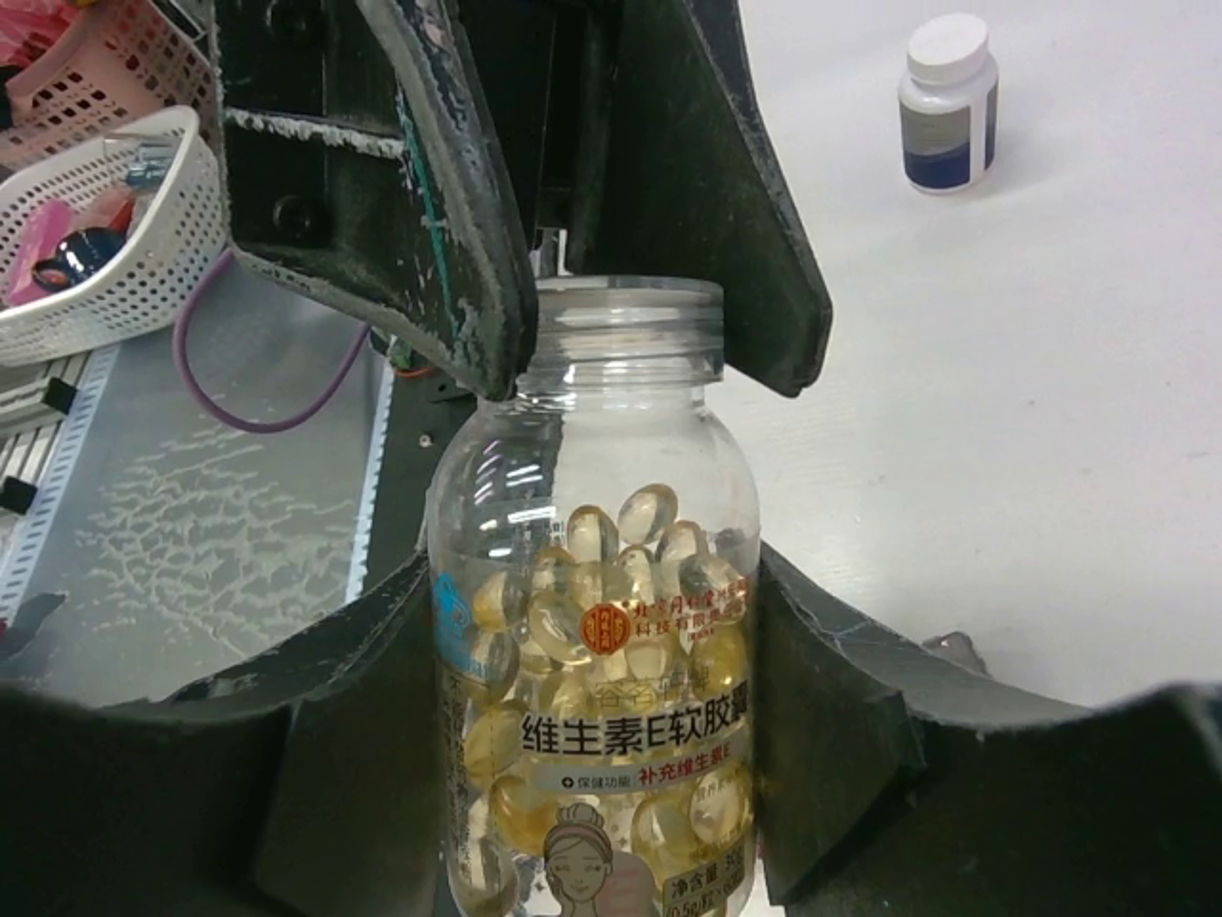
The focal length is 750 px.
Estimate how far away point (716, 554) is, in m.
0.096
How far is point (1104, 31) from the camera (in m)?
0.455
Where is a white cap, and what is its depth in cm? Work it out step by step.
Position in the image: (948, 48)
Opposite edges: (907, 48), (988, 48)
Size in pixels = 988 - 907 = 81 px
Physical size: about 3.9 cm
Distance = focal length * physical size / size in pixels = 750 * 3.9 / 81 = 36.1 cm
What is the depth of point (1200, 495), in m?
0.323
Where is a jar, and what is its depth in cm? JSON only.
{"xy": [596, 507], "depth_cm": 9.1}
